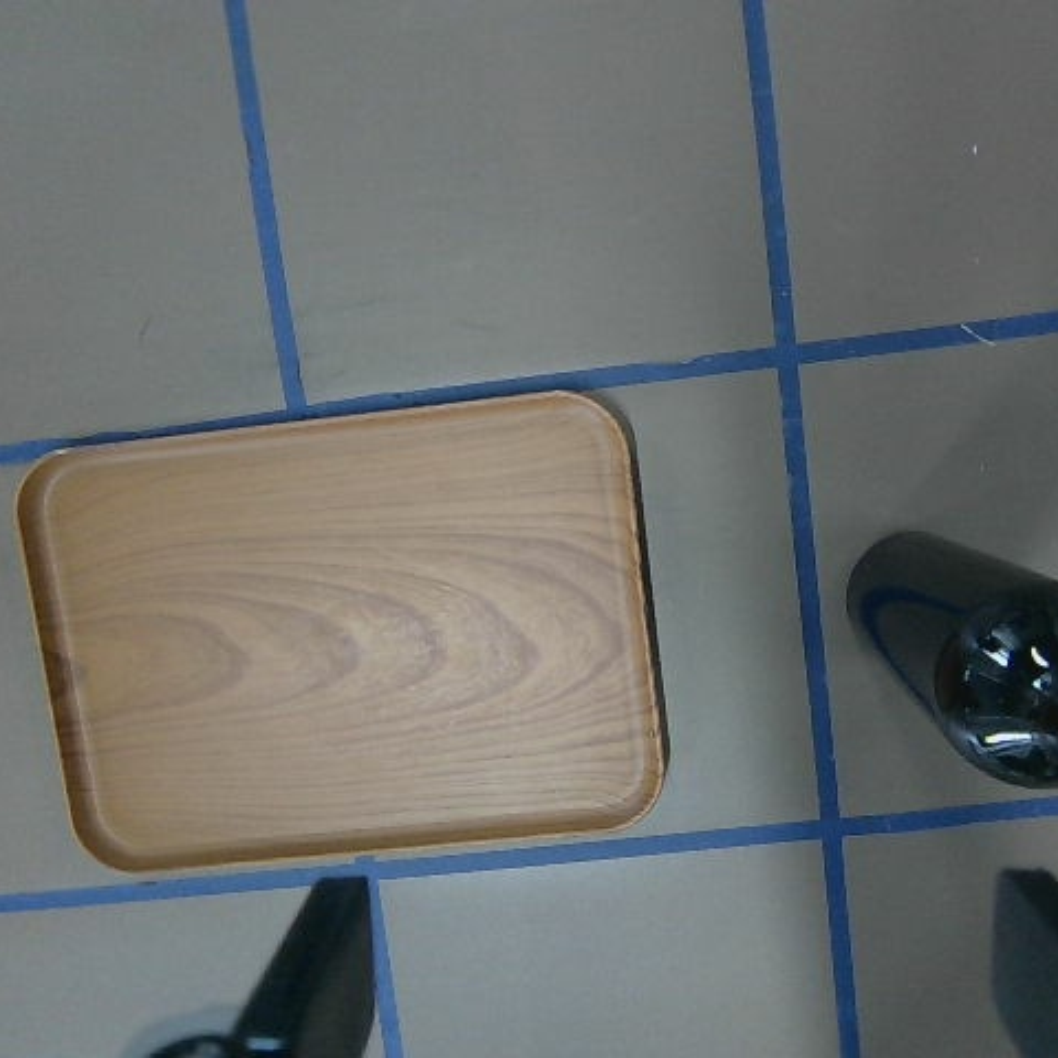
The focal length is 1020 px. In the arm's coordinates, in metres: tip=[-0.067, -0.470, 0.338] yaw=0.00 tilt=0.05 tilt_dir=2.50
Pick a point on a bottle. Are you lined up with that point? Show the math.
Bottle: pixel (1028, 673)
Going straight down, the gripper lands at: (656, 587)
Error right in the picture ≈ 0.118 m
Error up in the picture ≈ -0.005 m
Picture right, in the arm's axes = (cos(yaw), sin(yaw)) = (cos(0.00), sin(0.00)) = (1.000, 0.000)
Picture up, in the arm's axes = (-sin(yaw), cos(yaw)) = (0.000, 1.000)
Move = error right · picture right + error up · picture up = 0.118 · (1.000, 0.000) + (-0.005) · (0.000, 1.000) = (0.118, -0.005) m
Target = tip + move = (-0.067, -0.470) + (0.118, -0.005) = (0.051, -0.475) m
Distance to move = √(0.118² + (-0.005)²) = 0.118 m
Lined up (within 0.02 m)? 0.118 ≥ 0.02, so no
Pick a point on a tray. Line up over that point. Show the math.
Tray: pixel (358, 633)
Going straight down, the gripper lands at: (656, 587)
Error right in the picture ≈ -0.152 m
Error up in the picture ≈ -0.021 m
Picture right, in the arm's axes = (cos(yaw), sin(yaw)) = (cos(0.00), sin(0.00)) = (1.000, 0.000)
Picture up, in the arm's axes = (-sin(yaw), cos(yaw)) = (0.000, 1.000)
Move = error right · picture right + error up · picture up = -0.152 · (1.000, 0.000) + (-0.021) · (0.000, 1.000) = (-0.152, -0.021) m
Target = tip + move = (-0.067, -0.470) + (-0.152, -0.021) = (-0.219, -0.491) m
Distance to move = √((-0.152)² + (-0.021)²) = 0.153 m
Already lined up (within 0.02 m)? 0.153 ≥ 0.02, so no
